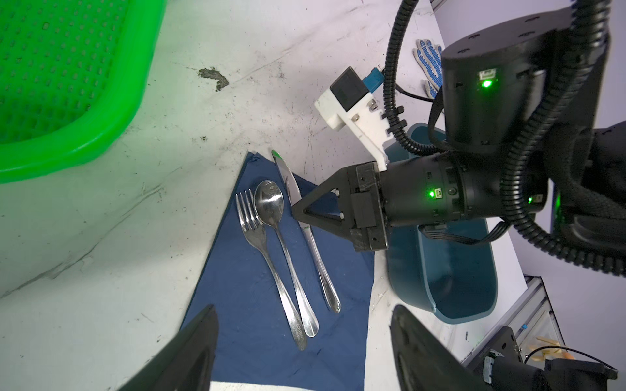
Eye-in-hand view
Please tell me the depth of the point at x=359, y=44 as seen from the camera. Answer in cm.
39.4 centimetres
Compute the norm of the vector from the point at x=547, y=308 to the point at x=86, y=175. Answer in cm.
85.7 centimetres
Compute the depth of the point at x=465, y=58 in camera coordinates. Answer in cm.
12.6 centimetres
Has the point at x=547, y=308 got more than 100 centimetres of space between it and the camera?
nope
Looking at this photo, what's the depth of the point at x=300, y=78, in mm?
314 millimetres
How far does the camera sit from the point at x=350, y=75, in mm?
197 millimetres
